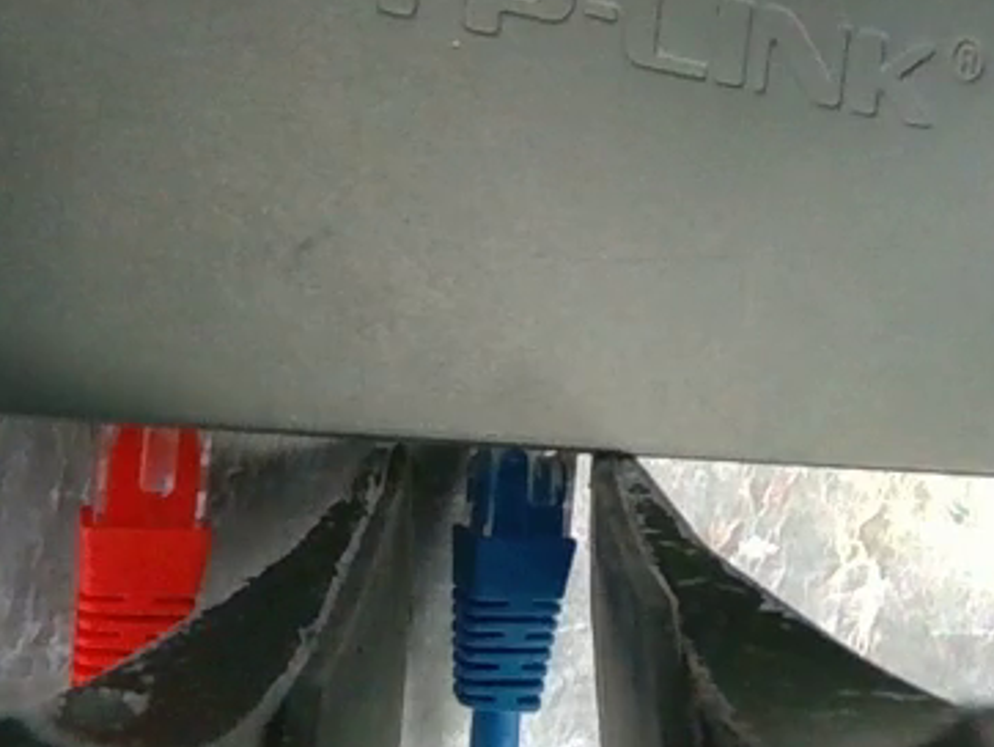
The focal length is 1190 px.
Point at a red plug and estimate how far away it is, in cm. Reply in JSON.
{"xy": [144, 542], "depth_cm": 13.4}
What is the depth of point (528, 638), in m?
0.143
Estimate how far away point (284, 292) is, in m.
0.119
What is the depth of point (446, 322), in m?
0.127
